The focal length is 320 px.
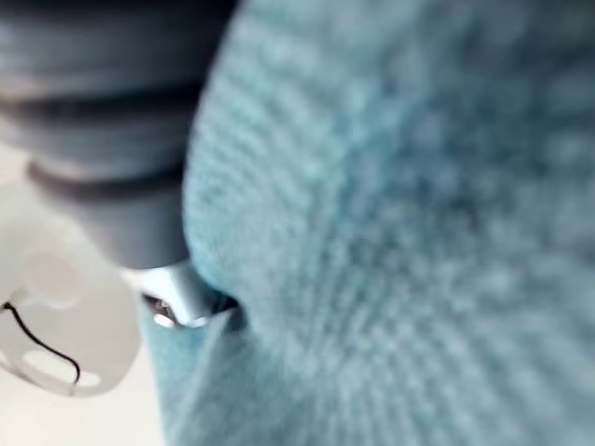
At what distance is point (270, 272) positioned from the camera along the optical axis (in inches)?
2.63

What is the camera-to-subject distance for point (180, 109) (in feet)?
0.264

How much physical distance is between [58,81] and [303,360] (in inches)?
2.87

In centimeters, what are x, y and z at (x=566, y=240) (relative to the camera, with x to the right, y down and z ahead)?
(2.9, 0.2, 3.5)

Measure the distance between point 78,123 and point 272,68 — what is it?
49 millimetres

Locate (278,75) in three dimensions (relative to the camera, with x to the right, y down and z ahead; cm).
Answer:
(-0.4, -2.7, 5.8)

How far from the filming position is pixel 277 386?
0.176 feet

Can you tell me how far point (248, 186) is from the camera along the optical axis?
65 millimetres

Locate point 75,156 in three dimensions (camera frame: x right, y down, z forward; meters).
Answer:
(-0.051, -0.015, 0.070)

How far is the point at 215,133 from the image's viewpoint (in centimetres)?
7.5

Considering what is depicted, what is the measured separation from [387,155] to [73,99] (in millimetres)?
70

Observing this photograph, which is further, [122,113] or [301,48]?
[122,113]

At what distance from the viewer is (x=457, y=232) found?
42mm

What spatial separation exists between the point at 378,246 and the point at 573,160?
0.078 ft

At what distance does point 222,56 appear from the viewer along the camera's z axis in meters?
0.065

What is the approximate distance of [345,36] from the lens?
0.043 metres

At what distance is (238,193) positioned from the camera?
0.229 ft

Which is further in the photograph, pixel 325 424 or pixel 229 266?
pixel 229 266

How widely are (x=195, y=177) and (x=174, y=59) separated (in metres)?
0.029

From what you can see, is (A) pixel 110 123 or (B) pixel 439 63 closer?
(B) pixel 439 63

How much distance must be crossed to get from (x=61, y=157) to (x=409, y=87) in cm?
7.1
